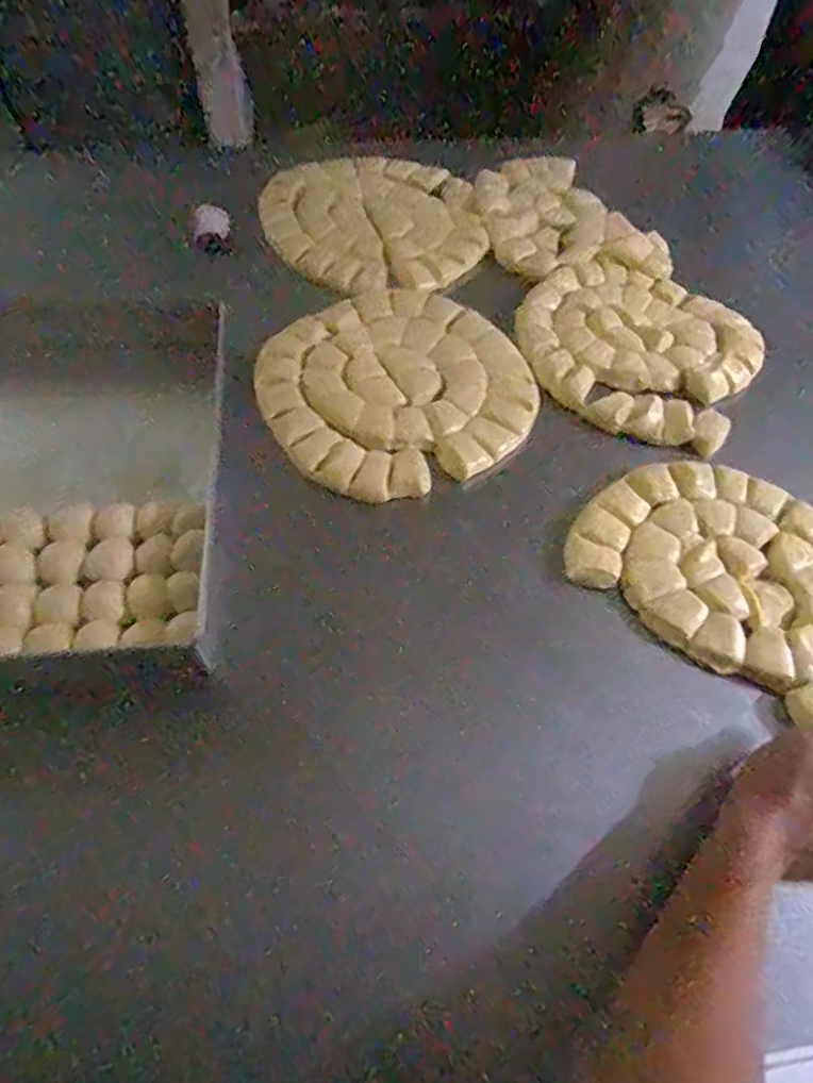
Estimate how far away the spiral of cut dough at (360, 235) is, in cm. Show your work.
Opposite edges: (263, 232), (480, 218)
Actual size: about 29.5 cm
Size in the image = sqrt((480 - 263)^2 + (232 - 218)^2) = 217 px
Focal length: about 650 px
Distance from the camera = focal length * actual size / size in the image = 650 * 29.5 / 217 = 88.4 cm
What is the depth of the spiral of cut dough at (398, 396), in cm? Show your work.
Opposite edges: (255, 396), (540, 396)
Actual size: about 31.8 cm
Size in the image = 540 - 255 = 285 px
Distance from the camera = focal length * actual size / size in the image = 650 * 31.8 / 285 = 72.5 cm
